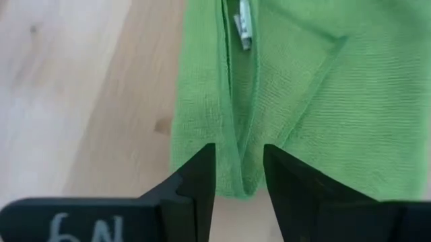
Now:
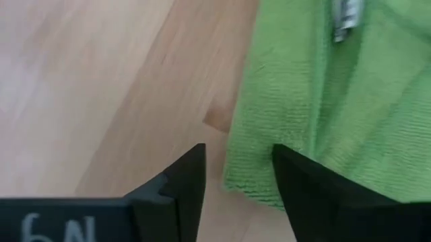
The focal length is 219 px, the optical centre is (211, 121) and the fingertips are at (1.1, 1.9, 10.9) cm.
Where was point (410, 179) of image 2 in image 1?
[324, 155]
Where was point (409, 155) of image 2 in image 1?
[324, 135]
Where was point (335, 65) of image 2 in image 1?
[248, 68]
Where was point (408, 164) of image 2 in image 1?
[323, 143]
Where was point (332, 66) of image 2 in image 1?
[245, 70]
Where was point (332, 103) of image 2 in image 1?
[248, 101]
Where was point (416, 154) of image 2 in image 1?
[330, 134]
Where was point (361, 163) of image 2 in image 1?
[284, 147]
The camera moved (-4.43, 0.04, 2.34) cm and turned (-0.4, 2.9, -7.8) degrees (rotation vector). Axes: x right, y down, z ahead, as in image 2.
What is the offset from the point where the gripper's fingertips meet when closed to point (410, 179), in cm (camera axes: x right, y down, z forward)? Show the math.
In image 1: (324, 155)
Lens distortion: small
Without the rotation = (324, 155) rotated by (0.4, -2.9, 7.8) degrees = (305, 167)
Shift in x = 305 - 410 = -105 px
Pixels from centre = 305 - 211 = 94 px
Depth = (focal length * move right - pixels from centre * move ahead) / shift = (219 * (-4.43) - 94 * 2.34) / (-105) = (-970.17 - 219.96) / (-105) = -1190.13 / (-105) = 11.3 cm
Right of the camera = (x - centre x) * depth / focal length = (410 - 211) * 11.3 / 219 = 10.3 cm
Down from the camera = (y - centre y) * depth / focal length = (179 - 121) * 11.3 / 219 = 3.0 cm
From the fingertips = (right, down, depth) - fingertips = (10.3, 3.0, 11.3) - (1.1, 1.9, 10.9) = (9.2, 1.1, 0.4) cm
Would the fingertips close on that exact spot? no
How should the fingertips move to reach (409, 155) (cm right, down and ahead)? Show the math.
In image 1: (324, 135)
Lens distortion: small
Without the rotation = (324, 135) rotated by (0.4, -2.9, 7.8) degrees = (308, 147)
Shift in x = 308 - 409 = -101 px
Pixels from centre = 308 - 211 = 97 px
Depth = (focal length * move right - pixels from centre * move ahead) / shift = (219 * (-4.43) - 97 * 2.34) / (-101) = (-970.17 - 226.98) / (-101) = -1197.15 / (-101) = 11.9 cm
Right of the camera ≈ 11.0 cm
Down from the camera ≈ 1.9 cm
From the fingertips = (right, down, depth) - fingertips = (11.0, 1.9, 11.9) - (1.1, 1.9, 10.9) = (9.9, 0.0, 1.0) cm
Would the fingertips close on that exact spot? no
